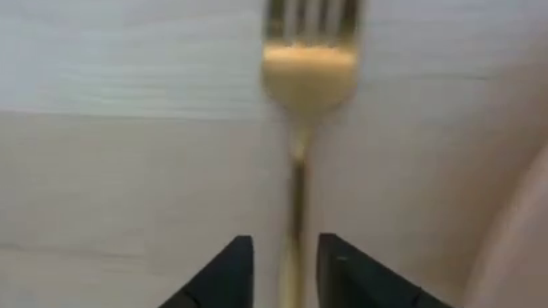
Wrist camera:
the gold fork up/down offset (gripper frame)	up: 0.049 m
forward gap from the fingertips along the gripper's axis to the gold fork	0.024 m
lateral correction for the gold fork	right: 0.011 m
